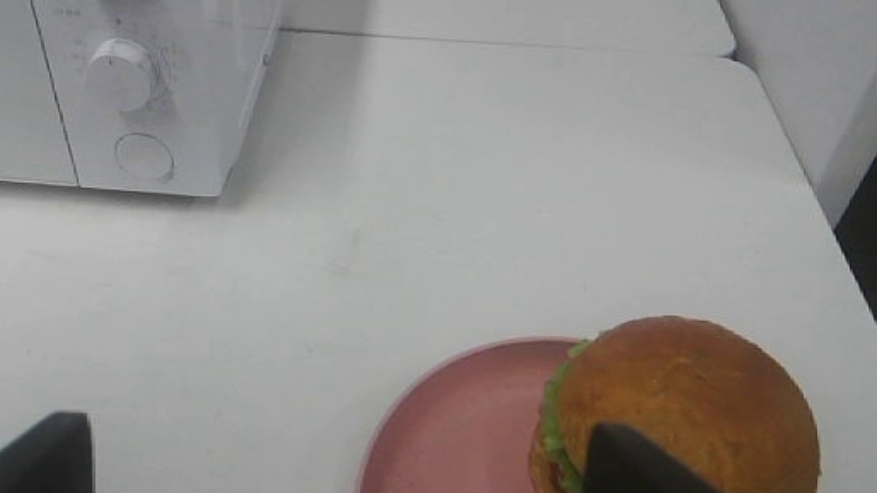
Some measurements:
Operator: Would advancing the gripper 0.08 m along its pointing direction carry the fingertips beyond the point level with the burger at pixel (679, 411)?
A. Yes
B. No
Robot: B
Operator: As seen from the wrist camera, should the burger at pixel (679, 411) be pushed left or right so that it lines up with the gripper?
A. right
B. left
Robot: B
